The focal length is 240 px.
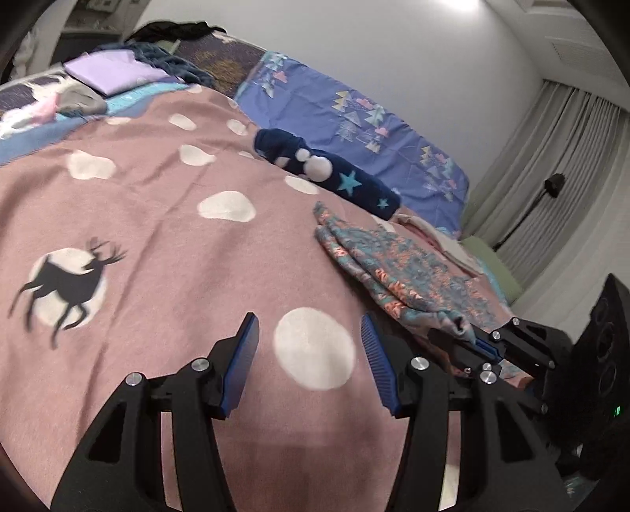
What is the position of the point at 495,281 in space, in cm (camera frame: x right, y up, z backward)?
(99.0, -13.5, -102.7)

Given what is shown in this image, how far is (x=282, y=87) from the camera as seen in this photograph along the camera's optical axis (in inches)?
36.77

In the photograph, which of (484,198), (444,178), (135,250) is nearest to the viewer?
(135,250)

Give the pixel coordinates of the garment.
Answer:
(398, 272)

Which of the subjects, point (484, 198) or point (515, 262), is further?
point (484, 198)

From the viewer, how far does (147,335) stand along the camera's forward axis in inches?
4.90

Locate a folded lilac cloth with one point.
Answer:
(114, 73)

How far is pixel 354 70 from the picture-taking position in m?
1.041

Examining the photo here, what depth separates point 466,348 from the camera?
140 millimetres

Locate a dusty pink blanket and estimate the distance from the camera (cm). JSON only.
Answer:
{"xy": [165, 221], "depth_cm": 20.7}

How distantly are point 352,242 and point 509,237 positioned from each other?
1.614 m

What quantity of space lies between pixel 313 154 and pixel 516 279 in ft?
4.755

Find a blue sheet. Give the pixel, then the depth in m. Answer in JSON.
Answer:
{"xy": [354, 114], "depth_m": 1.054}

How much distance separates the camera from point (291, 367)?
15.5 centimetres

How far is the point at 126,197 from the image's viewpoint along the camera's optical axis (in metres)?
0.198

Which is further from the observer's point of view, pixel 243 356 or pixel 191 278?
pixel 191 278

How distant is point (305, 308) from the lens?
202 mm

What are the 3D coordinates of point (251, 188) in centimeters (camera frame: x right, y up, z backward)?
(-8.5, 9.3, -32.1)

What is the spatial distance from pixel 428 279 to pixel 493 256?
121.8cm

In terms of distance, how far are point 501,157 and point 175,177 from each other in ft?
7.080

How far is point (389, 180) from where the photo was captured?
1.182 m
